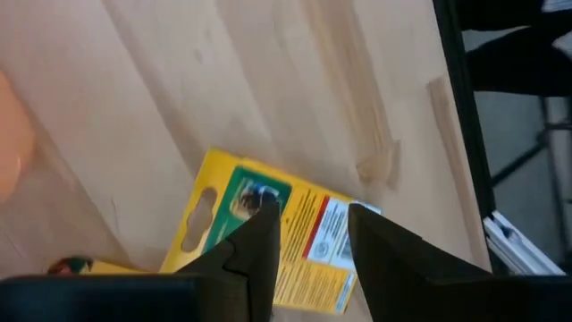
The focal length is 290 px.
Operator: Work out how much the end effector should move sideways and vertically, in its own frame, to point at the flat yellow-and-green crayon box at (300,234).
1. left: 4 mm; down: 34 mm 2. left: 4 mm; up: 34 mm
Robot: 1.
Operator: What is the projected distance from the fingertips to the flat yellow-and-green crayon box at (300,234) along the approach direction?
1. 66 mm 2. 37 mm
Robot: 2.
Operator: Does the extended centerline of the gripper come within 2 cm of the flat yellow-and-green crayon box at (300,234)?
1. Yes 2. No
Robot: 2.
